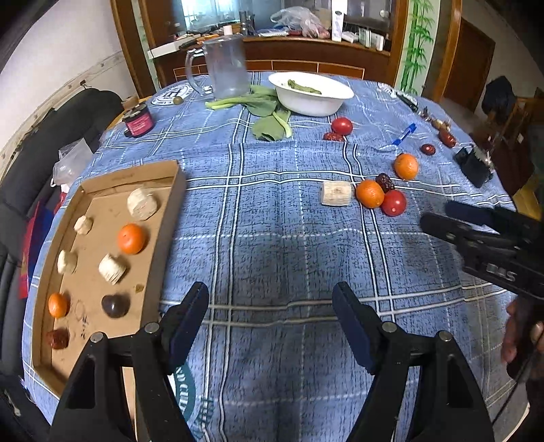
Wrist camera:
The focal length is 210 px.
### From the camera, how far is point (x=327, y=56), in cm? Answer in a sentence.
The distance between the lens and point (x=327, y=56) is 62.1 cm.

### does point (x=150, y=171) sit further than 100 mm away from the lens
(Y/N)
Y

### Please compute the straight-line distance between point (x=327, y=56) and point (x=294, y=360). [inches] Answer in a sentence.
The estimated distance from point (x=294, y=360) to point (x=327, y=56) is 38.2 in.

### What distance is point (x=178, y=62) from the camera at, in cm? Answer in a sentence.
Point (x=178, y=62) lies at roughly 76.3 cm from the camera.

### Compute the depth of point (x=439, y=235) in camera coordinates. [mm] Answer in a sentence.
The z-distance from the camera to point (x=439, y=235) is 130 mm.

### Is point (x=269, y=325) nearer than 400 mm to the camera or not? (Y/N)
Y

